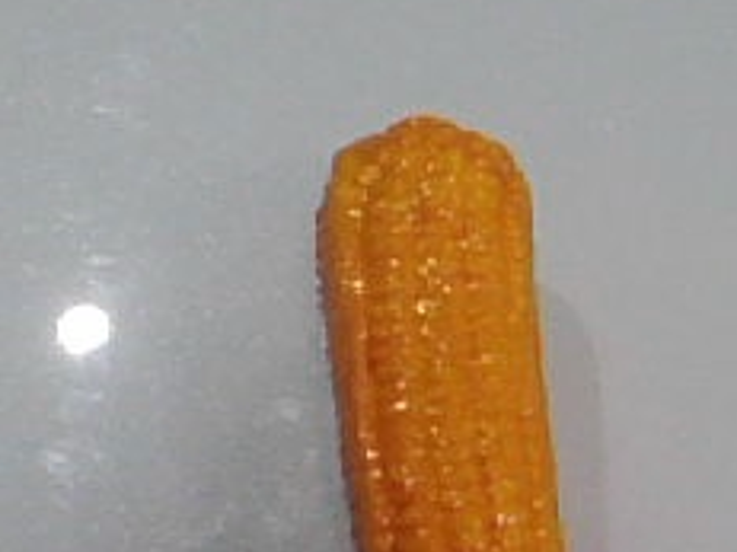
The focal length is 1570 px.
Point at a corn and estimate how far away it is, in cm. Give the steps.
Position in the image: (425, 240)
Edges: (346, 462), (549, 442)
Apparent size = sqrt((549 - 346)^2 + (462 - 442)^2) = 204 px
True size: about 3.9 cm
Distance from the camera = focal length * true size / apparent size = 1570 * 3.9 / 204 = 30.0 cm
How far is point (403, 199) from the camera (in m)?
0.313
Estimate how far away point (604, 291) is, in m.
0.353
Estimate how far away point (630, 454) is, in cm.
33.7
